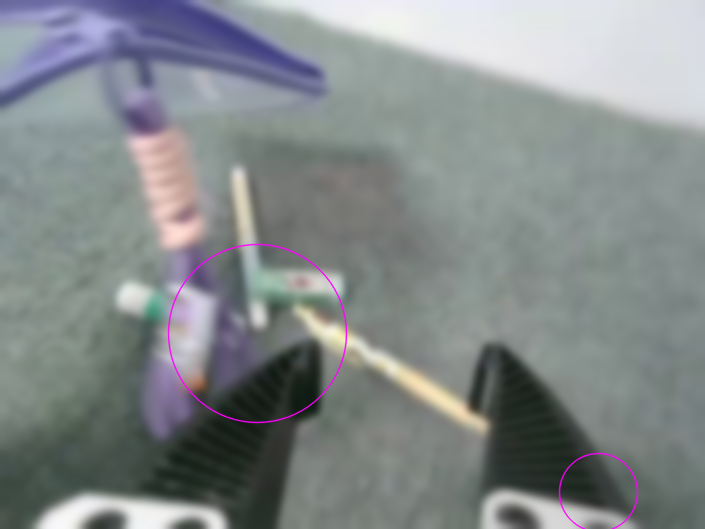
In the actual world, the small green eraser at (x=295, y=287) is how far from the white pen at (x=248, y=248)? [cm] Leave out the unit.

5.5

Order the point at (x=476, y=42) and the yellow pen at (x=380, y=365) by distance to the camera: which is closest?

yellow pen at (x=380, y=365)

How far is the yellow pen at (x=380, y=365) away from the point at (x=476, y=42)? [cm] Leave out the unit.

34.8

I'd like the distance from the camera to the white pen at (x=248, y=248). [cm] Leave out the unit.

34.6

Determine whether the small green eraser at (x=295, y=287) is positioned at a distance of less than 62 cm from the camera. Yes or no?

Yes.

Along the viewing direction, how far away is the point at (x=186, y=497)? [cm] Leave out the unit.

7.8

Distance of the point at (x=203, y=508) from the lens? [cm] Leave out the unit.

7.4

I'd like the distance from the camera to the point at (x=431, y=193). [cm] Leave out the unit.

39.5

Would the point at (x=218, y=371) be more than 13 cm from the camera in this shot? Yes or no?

Yes.

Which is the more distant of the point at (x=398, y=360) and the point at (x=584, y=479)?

point at (x=398, y=360)

